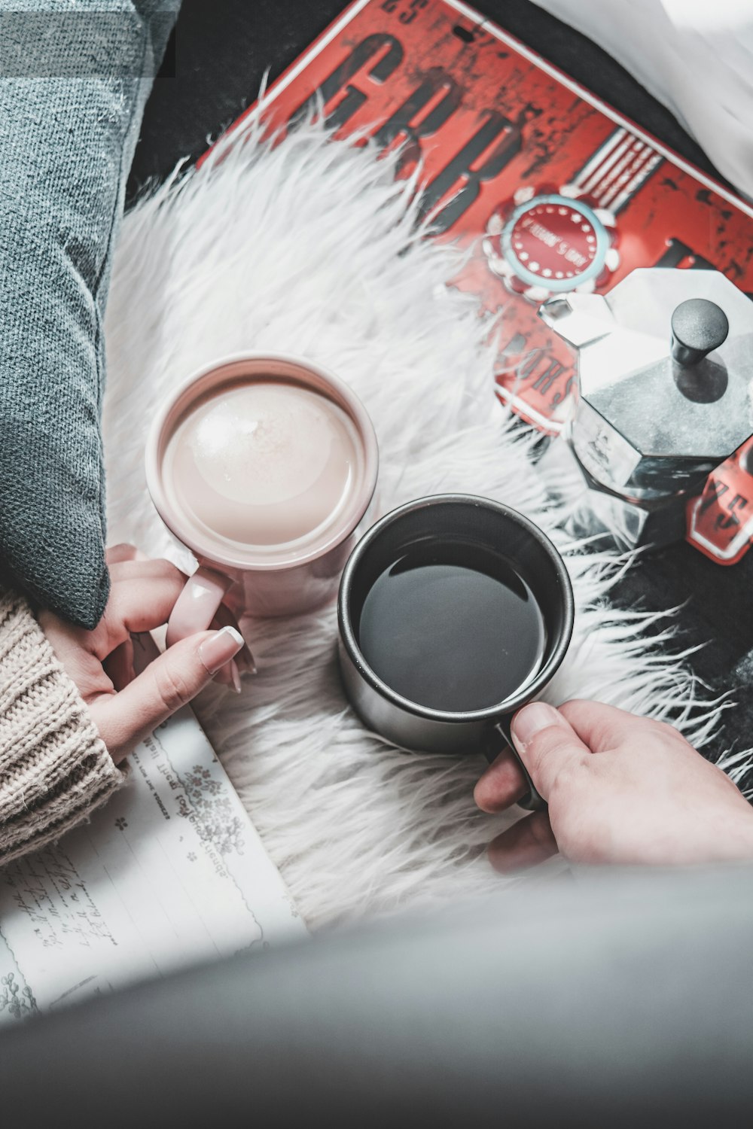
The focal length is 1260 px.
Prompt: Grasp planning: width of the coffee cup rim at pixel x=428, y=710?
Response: 0.083 metres.

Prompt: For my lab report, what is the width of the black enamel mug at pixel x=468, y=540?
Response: 0.086 metres.

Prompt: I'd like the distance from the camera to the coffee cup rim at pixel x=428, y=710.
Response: 0.440 metres.

